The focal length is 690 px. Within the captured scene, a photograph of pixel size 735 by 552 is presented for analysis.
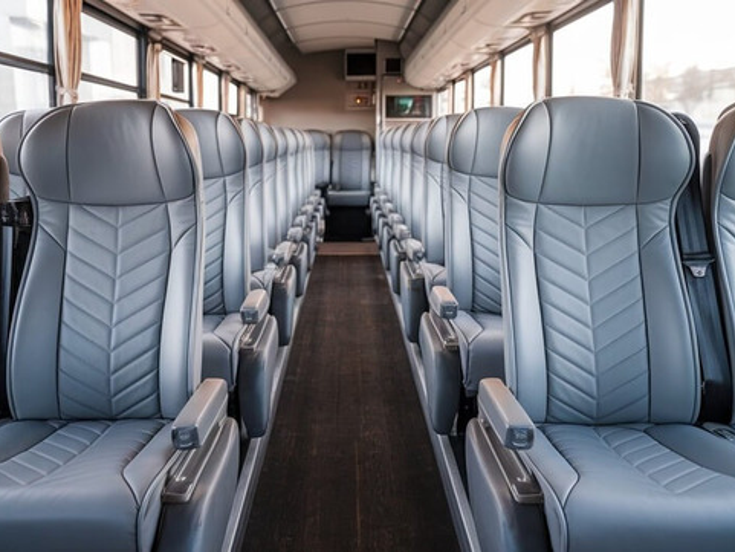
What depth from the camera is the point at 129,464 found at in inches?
63.6

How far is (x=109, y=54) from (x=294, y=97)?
950 cm

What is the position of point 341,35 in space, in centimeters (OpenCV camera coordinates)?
(-51, -468, 1350)

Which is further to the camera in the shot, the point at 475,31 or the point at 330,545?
the point at 475,31

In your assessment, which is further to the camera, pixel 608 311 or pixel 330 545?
pixel 330 545

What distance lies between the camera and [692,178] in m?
2.07

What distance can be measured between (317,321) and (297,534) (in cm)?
296

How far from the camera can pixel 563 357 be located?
1.95m

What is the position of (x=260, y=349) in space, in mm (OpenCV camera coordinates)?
(-402, 276, 2594)

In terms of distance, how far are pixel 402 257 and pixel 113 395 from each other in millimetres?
2753

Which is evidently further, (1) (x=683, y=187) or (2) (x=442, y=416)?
(2) (x=442, y=416)

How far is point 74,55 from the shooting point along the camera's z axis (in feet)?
16.3

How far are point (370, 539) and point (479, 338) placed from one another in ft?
2.70

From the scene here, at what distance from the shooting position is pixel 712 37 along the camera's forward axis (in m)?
4.00

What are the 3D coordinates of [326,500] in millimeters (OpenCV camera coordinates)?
(-158, 861, 2651)

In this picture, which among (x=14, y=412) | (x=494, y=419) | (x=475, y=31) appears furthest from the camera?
(x=475, y=31)

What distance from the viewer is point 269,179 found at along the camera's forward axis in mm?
4498

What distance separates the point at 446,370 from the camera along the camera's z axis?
261 centimetres

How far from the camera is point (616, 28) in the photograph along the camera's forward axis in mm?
5065

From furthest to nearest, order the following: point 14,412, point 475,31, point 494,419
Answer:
point 475,31, point 14,412, point 494,419

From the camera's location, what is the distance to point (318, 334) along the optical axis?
16.3 feet

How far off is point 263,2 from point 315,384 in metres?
7.75

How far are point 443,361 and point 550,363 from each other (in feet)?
2.33
